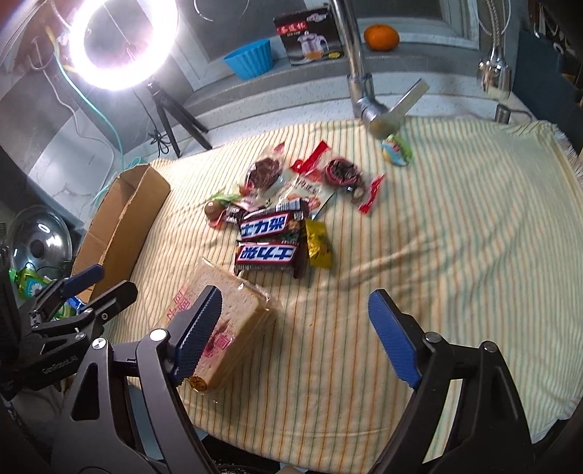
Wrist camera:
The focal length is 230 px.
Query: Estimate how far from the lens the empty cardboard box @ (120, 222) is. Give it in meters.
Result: ~0.262 meters
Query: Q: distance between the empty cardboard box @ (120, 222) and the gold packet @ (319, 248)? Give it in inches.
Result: ~11.4 inches
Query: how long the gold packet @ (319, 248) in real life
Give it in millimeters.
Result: ~47 millimeters
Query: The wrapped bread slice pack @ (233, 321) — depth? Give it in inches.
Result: ~6.8 inches
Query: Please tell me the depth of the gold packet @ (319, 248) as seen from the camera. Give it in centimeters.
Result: ~19.6 centimeters
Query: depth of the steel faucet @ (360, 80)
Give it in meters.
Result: ~0.236 meters
